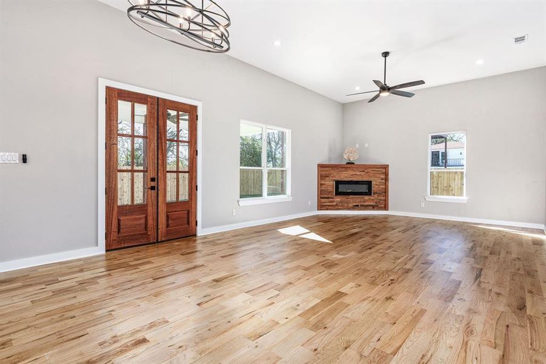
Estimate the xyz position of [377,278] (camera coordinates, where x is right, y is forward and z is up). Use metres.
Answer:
(1.11, 2.95, -1.01)

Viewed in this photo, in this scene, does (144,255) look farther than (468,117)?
No

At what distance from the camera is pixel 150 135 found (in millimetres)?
4285

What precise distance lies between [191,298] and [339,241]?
9.20ft

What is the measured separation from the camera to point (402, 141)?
780 centimetres

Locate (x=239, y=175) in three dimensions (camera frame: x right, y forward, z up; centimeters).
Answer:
(-68, 573, 14)

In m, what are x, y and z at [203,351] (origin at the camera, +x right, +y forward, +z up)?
(-0.42, 1.70, -1.03)

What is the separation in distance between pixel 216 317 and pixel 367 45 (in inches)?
194

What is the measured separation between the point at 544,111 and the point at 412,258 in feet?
16.9

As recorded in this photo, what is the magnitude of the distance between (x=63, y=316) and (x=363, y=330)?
7.31 ft

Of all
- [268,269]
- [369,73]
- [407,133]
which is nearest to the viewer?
[268,269]

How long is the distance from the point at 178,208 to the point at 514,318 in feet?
14.1

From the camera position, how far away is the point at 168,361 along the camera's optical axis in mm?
1604

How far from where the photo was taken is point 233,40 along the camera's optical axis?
480 centimetres

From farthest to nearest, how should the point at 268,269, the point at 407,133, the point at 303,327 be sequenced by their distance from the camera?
the point at 407,133 > the point at 268,269 > the point at 303,327

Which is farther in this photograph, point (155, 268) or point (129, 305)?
point (155, 268)

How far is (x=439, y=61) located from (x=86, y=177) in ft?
21.5

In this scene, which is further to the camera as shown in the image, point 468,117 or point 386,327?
point 468,117

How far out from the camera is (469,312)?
2.21 meters

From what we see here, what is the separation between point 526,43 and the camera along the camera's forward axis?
4.84 meters

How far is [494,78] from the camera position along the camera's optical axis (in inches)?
254

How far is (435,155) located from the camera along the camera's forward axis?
733 centimetres

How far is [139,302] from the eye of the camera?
236cm
